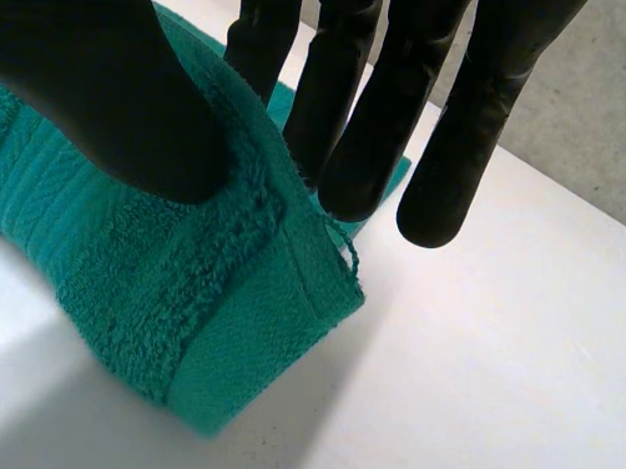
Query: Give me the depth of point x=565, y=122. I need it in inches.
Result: 23.3 inches.
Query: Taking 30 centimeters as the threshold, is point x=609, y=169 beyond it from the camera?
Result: Yes.
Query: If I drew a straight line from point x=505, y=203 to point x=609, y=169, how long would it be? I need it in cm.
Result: 20.7 centimeters.
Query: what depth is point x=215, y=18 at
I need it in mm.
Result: 538 millimeters.
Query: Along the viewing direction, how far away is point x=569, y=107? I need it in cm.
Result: 58.6 centimeters.
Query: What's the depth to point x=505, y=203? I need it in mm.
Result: 474 millimeters.
